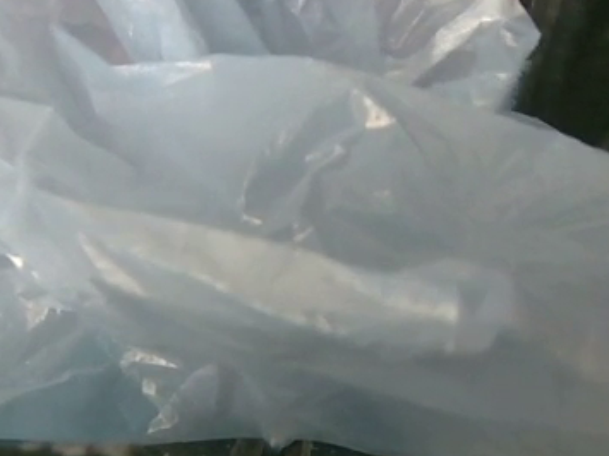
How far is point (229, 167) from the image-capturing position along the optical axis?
0.331ft

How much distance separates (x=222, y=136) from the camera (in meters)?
0.102

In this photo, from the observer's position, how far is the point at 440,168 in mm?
100

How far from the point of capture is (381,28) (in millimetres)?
123

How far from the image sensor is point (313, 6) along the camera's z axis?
123mm

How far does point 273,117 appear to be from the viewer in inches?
4.03

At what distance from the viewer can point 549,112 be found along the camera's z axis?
0.137 metres
